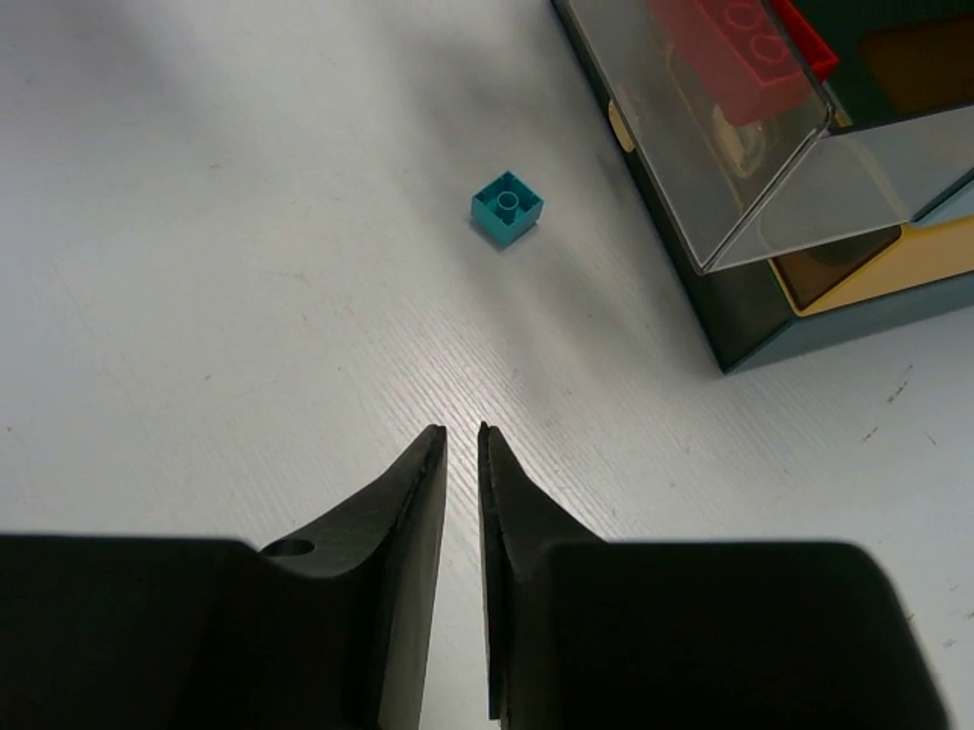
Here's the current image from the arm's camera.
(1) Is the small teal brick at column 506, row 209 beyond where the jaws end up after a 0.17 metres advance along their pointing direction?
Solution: yes
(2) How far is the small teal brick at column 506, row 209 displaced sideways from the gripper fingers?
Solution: Laterally, the small teal brick at column 506, row 209 lies away from the gripper tips by 0.016 metres to the right.
